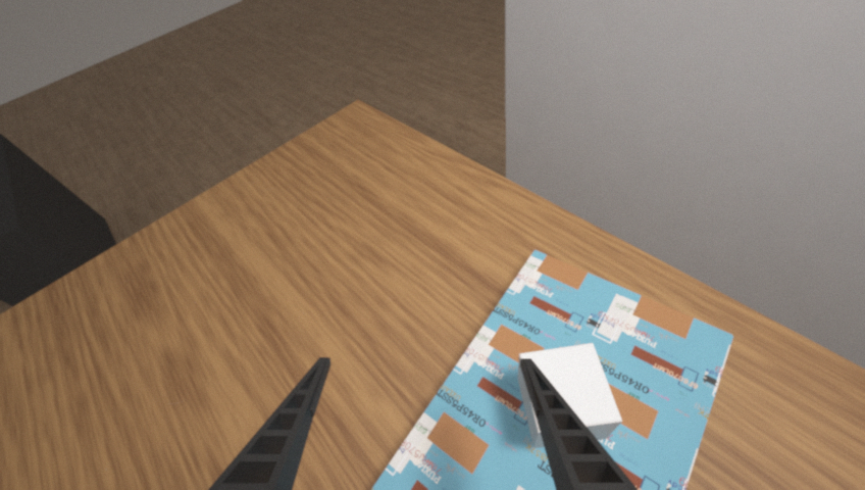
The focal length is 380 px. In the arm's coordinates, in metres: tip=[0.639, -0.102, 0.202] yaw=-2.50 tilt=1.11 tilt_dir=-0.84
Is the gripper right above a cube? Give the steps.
Cube: at (575, 387)
Spot straight below the gripper: (452, 422)
Gap right in the image ≈ 0.074 m
Gap up in the image ≈ 0.005 m
Image right, in the arm's axes = (cos(yaw), sin(yaw)) = (cos(-2.50), sin(-2.50)) = (-0.801, -0.598)
Image up, in the arm's axes = (-sin(yaw), cos(yaw)) = (0.598, -0.801)
Move = gap right × image right + gap up × image up = 0.074 × (-0.801, -0.598) + 0.005 × (0.598, -0.801) = (-0.056, -0.048) m
Goal = tip + move = (0.639, -0.102) + (-0.056, -0.048) = (0.583, -0.150) m
Length of the move = √((-0.056)² + (-0.048)²) = 0.074 m
Lined up (within 0.02 m)? 0.074 ≥ 0.02, so no
